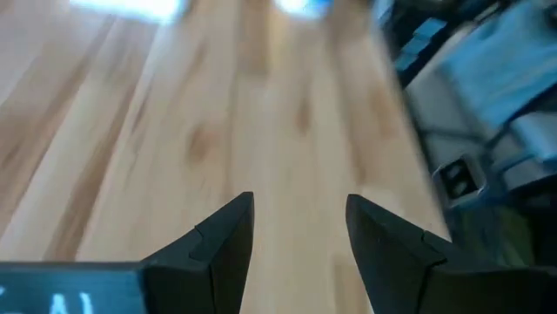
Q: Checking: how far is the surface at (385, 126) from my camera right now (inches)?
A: 13.6
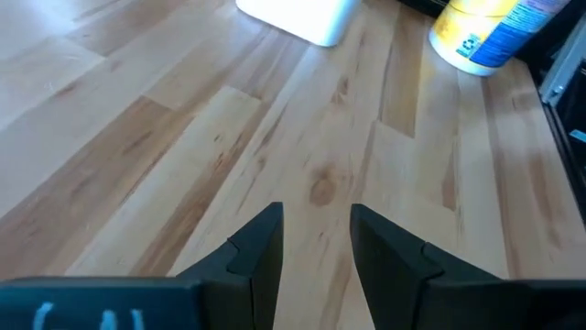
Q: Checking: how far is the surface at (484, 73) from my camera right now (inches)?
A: 15.7
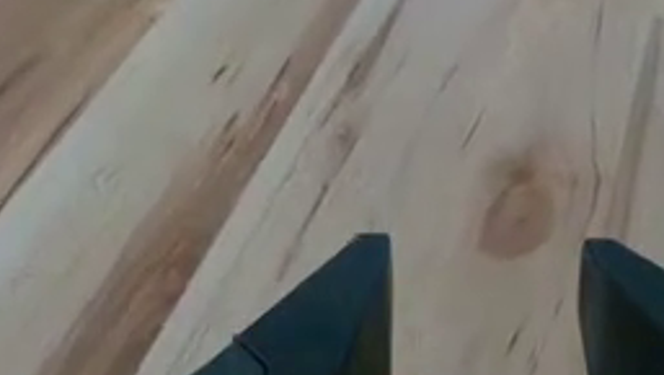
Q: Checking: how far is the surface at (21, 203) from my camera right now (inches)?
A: 7.7
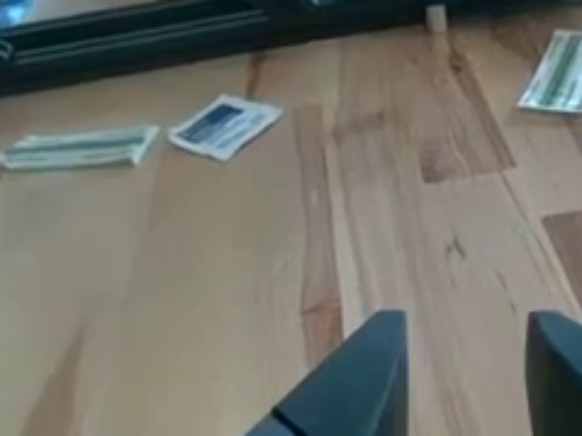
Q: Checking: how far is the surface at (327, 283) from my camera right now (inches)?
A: 12.7
